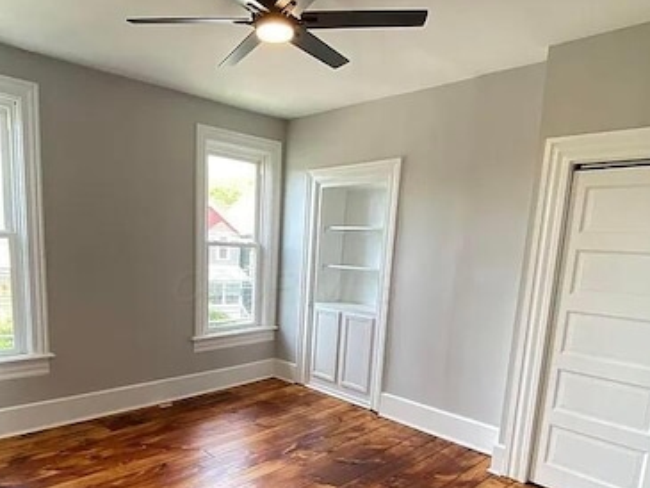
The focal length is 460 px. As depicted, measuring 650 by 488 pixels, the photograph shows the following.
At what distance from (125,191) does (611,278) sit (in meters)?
3.30

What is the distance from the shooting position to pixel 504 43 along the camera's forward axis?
2900 millimetres

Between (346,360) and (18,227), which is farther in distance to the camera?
(346,360)

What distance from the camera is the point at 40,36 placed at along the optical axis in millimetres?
2813

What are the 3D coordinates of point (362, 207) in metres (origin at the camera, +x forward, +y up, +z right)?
(4.57, 0.33, 0.34)

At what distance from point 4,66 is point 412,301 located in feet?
10.9

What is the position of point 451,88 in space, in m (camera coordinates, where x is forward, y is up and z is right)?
(3.57, 1.11, 0.90)

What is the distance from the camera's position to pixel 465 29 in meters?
2.72

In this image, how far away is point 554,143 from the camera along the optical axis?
2835mm

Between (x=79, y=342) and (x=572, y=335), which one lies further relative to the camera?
(x=79, y=342)

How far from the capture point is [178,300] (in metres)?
3.92

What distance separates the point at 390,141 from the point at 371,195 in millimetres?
681

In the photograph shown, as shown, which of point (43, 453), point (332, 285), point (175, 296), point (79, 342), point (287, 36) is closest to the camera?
point (287, 36)

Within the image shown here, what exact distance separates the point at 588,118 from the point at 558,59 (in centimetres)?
40

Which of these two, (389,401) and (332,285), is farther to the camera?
(332,285)

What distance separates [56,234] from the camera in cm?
315

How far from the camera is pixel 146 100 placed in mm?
3642

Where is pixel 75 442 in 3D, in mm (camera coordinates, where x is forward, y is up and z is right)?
(2907, -1373, -1724)

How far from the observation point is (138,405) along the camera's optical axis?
11.8 ft

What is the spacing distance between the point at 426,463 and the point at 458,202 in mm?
1866

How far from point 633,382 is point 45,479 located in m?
3.35

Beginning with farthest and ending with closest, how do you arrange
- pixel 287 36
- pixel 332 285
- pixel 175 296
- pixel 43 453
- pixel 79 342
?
pixel 332 285 → pixel 175 296 → pixel 79 342 → pixel 43 453 → pixel 287 36

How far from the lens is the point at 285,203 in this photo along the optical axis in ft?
15.4
